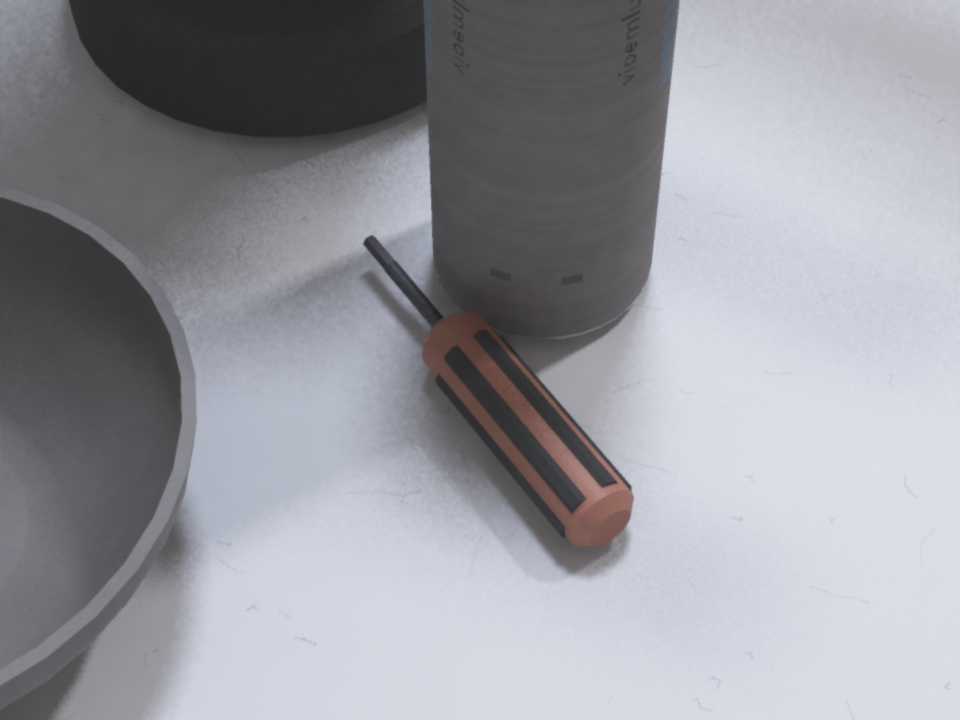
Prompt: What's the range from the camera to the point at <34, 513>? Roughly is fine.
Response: 16 inches

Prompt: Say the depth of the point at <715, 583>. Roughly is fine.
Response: 16 inches

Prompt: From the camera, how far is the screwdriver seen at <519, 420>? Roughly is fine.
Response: 16 inches

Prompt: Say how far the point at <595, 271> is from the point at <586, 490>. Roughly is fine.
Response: 2 inches

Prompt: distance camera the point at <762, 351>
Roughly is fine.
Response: 18 inches

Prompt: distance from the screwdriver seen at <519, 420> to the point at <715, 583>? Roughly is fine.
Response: 2 inches

